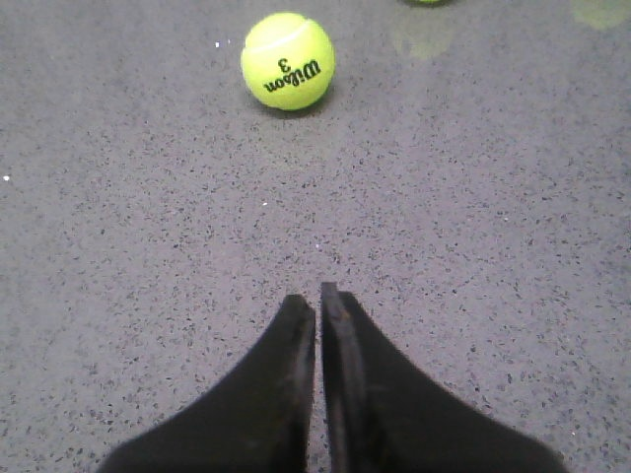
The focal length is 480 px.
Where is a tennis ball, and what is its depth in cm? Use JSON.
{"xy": [288, 54], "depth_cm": 32.6}
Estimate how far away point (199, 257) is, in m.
0.281
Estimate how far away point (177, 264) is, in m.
0.279
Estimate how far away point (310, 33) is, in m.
0.332
